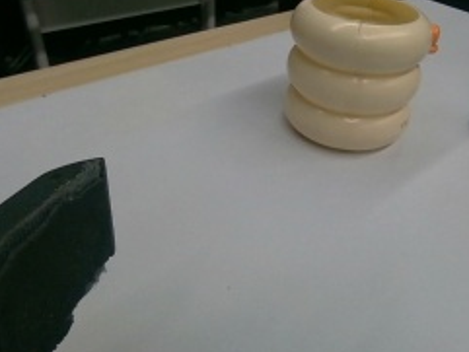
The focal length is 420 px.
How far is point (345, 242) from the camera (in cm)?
25.2
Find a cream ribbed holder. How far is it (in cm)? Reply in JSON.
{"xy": [364, 35], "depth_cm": 27.4}
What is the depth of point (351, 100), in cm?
29.5
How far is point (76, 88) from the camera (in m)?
0.375
